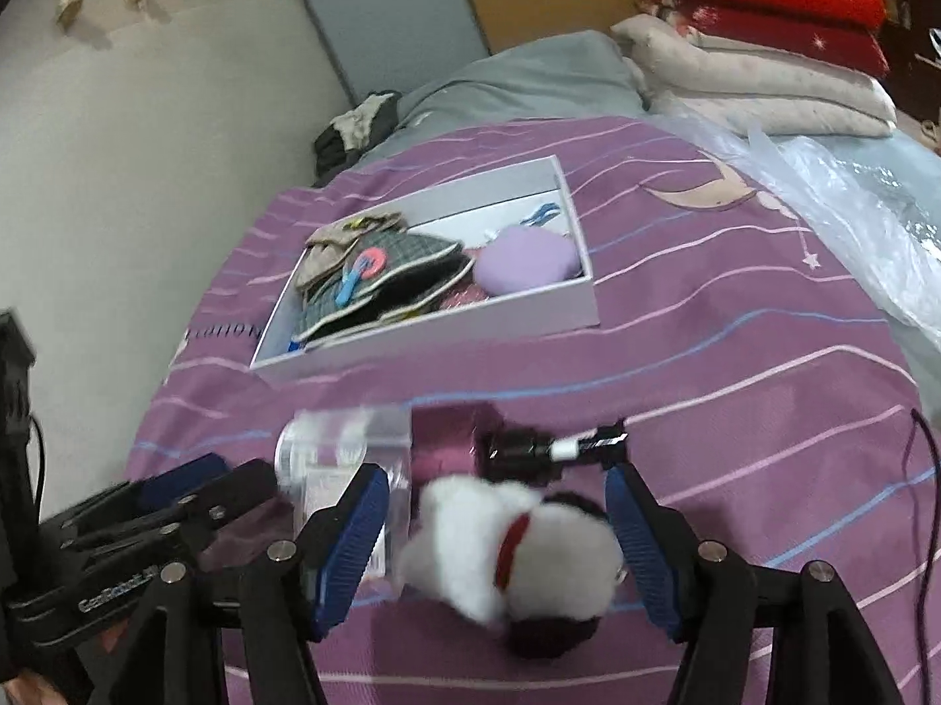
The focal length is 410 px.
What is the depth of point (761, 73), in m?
0.456
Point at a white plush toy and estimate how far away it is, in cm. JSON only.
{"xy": [514, 556], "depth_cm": 12.8}
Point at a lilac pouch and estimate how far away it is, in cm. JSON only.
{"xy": [525, 259], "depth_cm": 25.0}
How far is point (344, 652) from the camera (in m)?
0.139
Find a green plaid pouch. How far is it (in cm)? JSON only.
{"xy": [422, 267], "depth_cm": 24.4}
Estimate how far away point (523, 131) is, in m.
0.475
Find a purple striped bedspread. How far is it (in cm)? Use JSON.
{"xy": [759, 381], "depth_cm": 16.4}
